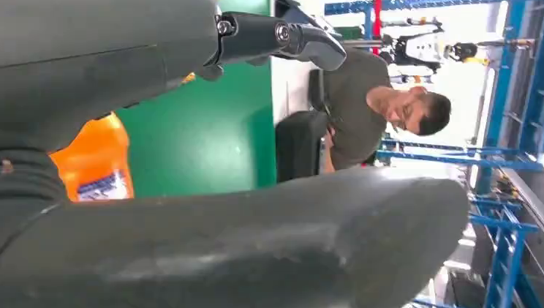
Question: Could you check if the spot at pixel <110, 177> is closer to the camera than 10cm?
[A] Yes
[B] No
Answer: B

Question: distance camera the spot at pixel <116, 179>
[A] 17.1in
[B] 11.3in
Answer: B

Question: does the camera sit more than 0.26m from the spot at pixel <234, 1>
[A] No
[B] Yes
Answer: B

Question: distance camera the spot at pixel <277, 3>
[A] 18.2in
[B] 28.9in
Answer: B

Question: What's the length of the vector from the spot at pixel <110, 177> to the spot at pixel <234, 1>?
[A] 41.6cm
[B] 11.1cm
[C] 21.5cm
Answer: A

